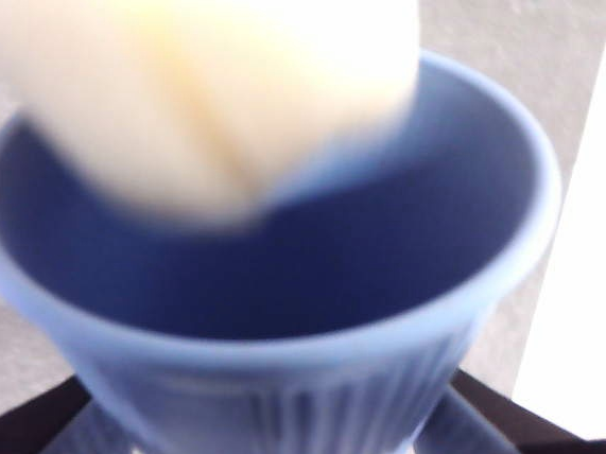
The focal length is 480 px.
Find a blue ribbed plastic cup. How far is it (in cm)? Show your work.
Position in the image: (298, 342)
Opposite edges: (50, 336), (539, 256)
Span in pixels = sqrt((539 - 50)^2 + (336 - 256)^2) = 496 px
Real span: about 6.0 cm
Distance from the camera = focal length * real span / span in pixels = 480 * 6.0 / 496 = 5.8 cm
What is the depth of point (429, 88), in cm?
9.3
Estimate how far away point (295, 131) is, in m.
0.108
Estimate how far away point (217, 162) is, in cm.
10.7
